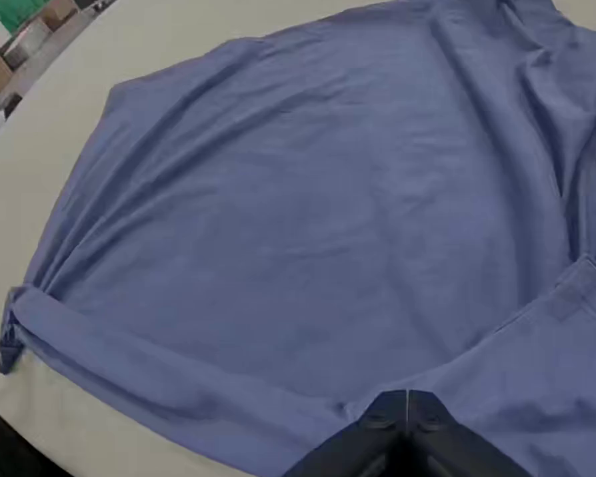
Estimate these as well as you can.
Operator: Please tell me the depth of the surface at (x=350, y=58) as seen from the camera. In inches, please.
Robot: Roughly 15.1 inches from the viewpoint.
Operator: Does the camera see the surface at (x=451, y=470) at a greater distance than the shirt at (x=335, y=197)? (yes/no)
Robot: No.
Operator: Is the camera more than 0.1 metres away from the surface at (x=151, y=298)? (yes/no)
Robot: Yes.
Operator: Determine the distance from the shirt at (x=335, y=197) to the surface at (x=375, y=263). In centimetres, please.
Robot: Roughly 6.7 centimetres in a straight line.
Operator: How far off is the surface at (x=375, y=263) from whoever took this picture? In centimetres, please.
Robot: About 24.4 centimetres.
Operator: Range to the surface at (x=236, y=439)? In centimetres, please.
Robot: About 22.2 centimetres from the camera.
